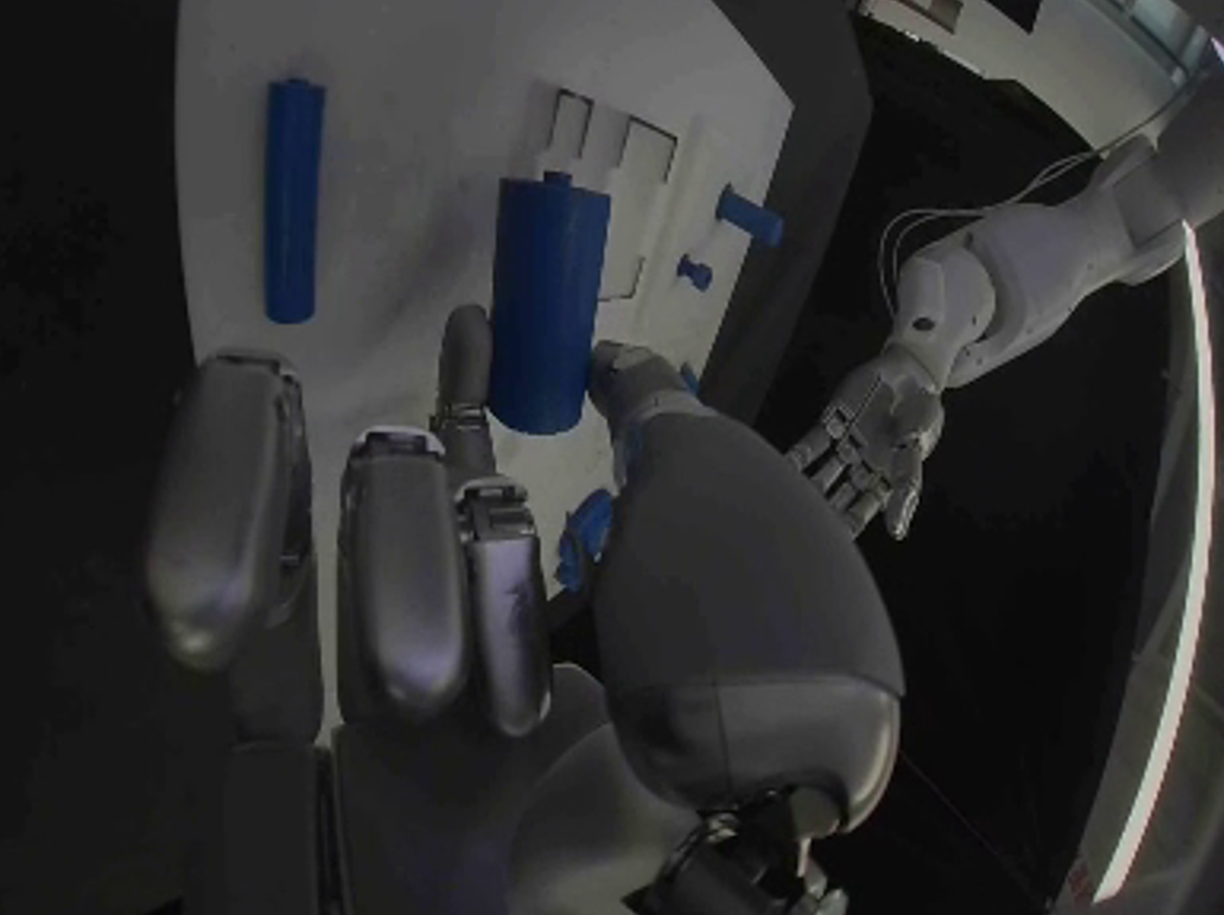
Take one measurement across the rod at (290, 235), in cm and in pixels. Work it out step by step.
Real span ≈ 5.0 cm
Edge pixels: (288, 322), (295, 81)
Span in the image = √((295 − 288)² + (322 − 81)²) = 241 px
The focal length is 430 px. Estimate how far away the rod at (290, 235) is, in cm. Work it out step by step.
Distance from the camera = focal length × real span ÷ span in the image = 430 × 5.0 ÷ 241 = 8.9 cm
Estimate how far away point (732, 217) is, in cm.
24.9
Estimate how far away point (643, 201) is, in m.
0.183
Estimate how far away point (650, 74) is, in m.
0.170
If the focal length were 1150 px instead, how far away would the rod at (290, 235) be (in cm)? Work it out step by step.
Distance from the camera = focal length × real span ÷ span in the image = 1150 × 5.0 ÷ 241 = 23.9 cm
